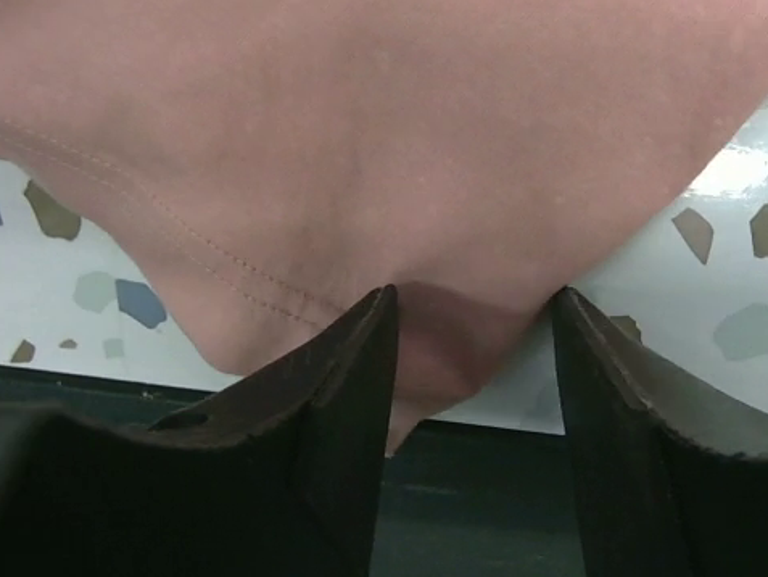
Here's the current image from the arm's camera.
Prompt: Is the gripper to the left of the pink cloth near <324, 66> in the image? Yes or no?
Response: no

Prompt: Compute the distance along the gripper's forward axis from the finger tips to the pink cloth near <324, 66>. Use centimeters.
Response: 3.0cm

